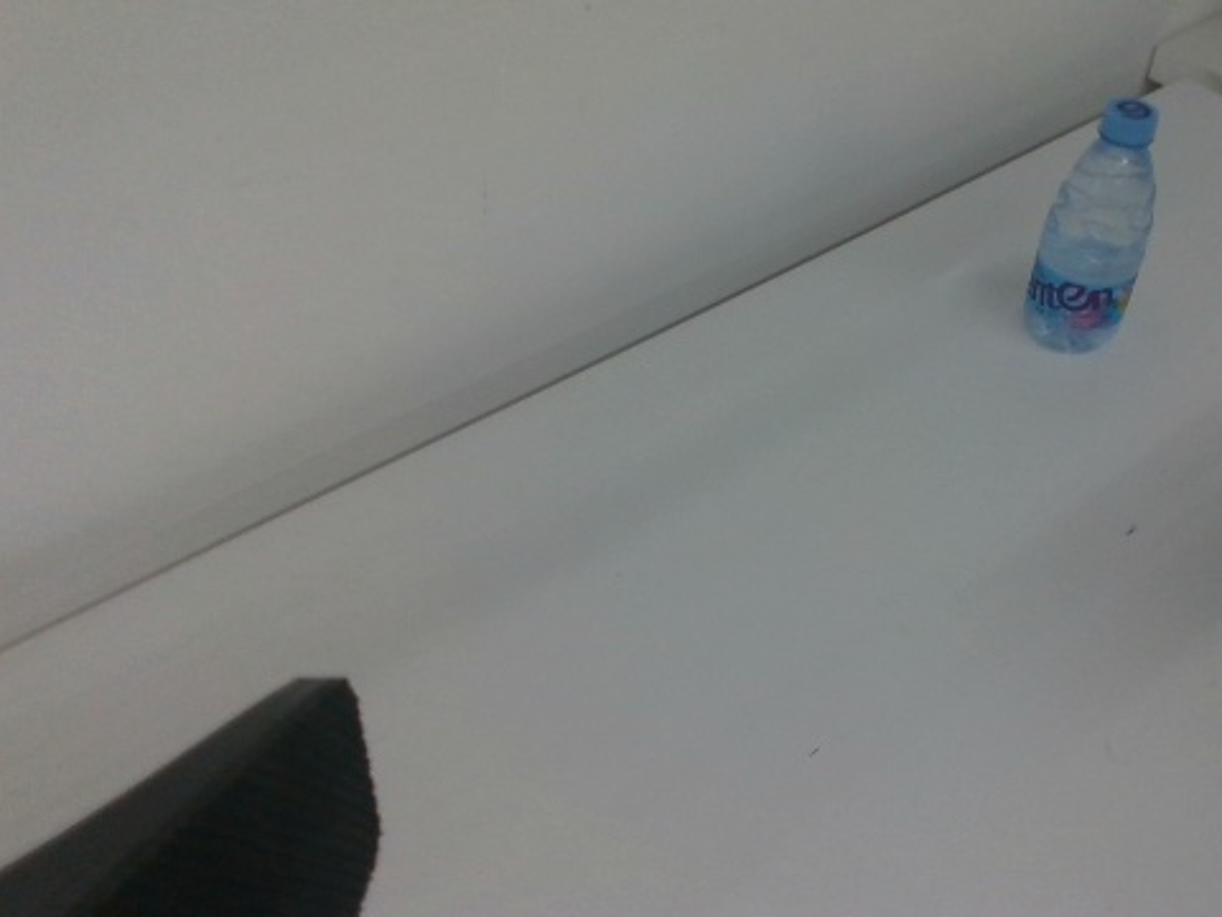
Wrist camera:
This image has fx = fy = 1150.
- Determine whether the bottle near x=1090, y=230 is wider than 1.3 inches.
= Yes
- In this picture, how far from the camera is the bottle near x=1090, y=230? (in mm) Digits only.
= 688
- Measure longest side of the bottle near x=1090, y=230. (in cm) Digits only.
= 15.3
